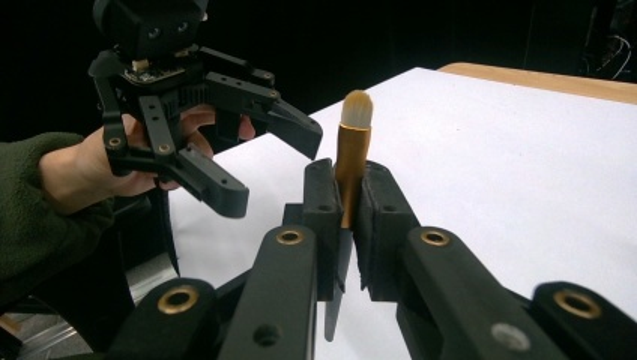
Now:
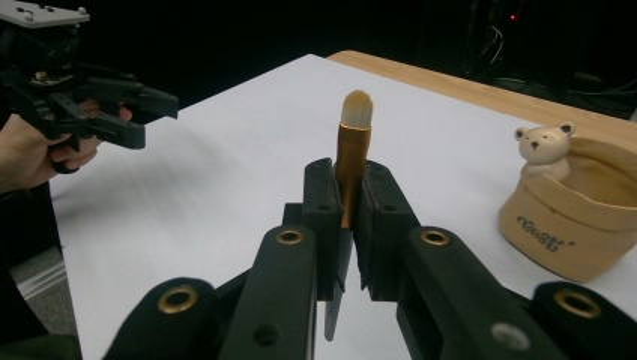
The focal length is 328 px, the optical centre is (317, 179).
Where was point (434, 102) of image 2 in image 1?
[598, 109]
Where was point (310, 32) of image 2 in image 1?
[400, 53]
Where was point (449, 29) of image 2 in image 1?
[561, 41]
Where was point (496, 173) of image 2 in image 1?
out of view
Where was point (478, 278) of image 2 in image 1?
on the gripper
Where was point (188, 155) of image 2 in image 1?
[299, 169]
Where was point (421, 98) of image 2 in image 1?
[575, 105]
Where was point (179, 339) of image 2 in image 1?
on the gripper
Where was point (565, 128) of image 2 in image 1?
out of view
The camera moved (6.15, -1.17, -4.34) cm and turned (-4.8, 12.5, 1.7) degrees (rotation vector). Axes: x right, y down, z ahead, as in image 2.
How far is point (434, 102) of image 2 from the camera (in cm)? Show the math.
In image 1: (598, 109)
Lens distortion: small
With the camera's turn undone = (598, 109) rotated by (4.8, -12.5, -1.7) degrees = (494, 85)
Parallax in x = 494 - 434 = 60 px
Pixels from centre = 494 - 317 = 177 px
Depth = (focal length * move right - pixels from centre * move ahead) / parallax = (328 * 6.15 - 177 * (-4.34)) / 60 = (2017.2 - (-768.18)) / 60 = 2785.38 / 60 = 46.4 cm
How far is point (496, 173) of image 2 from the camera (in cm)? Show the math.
In image 1: out of view, so can't triangulate
Estimated depth ≈ 33.1 cm
